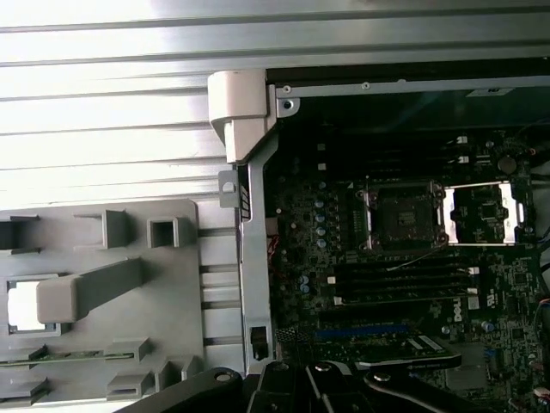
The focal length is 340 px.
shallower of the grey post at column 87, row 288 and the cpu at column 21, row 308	grey post
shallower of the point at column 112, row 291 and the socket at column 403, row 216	point at column 112, row 291
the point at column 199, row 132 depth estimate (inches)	15.0
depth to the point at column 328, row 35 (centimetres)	38.6
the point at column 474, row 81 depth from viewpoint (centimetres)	21.4
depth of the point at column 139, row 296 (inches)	14.5
